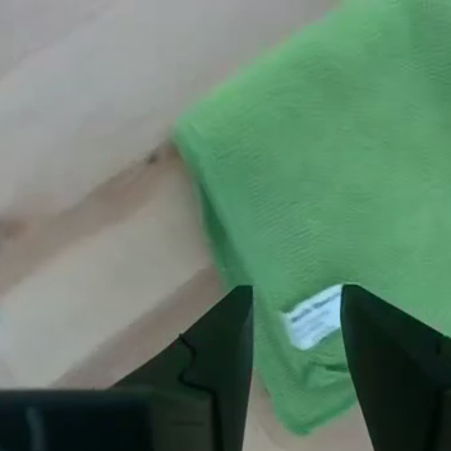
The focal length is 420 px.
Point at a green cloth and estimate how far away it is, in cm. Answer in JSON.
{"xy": [415, 171], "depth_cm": 17.0}
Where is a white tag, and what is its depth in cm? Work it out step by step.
Location: (313, 318)
Opposite edges: (307, 299), (328, 333)
Span in the image = √((328 - 307)² + (333 - 299)²) = 40 px
Physical span ≈ 1.7 cm
Distance from the camera = focal length · physical span / span in the image = 420 · 1.7 / 40 = 17.9 cm
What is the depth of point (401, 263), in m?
0.17
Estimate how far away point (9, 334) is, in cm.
14.1
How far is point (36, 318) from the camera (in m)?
0.14
